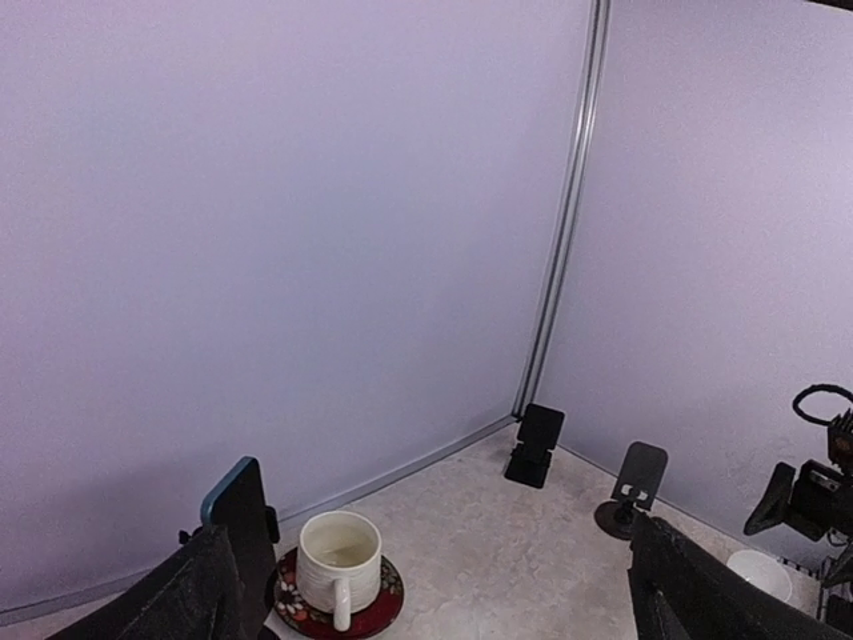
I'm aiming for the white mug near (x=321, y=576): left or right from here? left
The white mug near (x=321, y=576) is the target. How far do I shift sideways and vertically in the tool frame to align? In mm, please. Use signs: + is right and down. (-111, 344)
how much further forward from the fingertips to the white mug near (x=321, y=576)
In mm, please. 212
